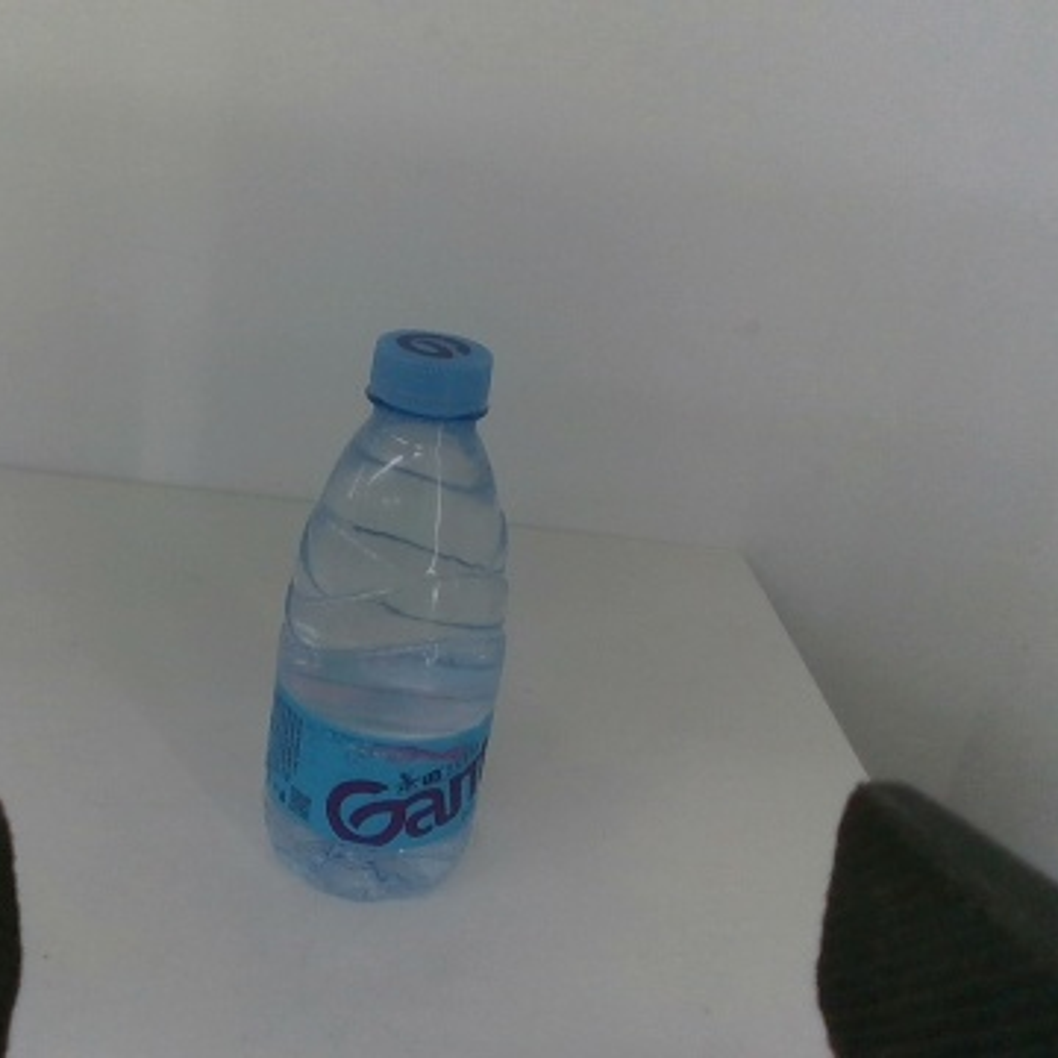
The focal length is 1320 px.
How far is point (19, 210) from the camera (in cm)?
59.1
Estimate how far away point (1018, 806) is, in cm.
64.2
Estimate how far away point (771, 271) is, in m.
0.598
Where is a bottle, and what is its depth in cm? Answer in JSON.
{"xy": [389, 677], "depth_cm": 35.8}
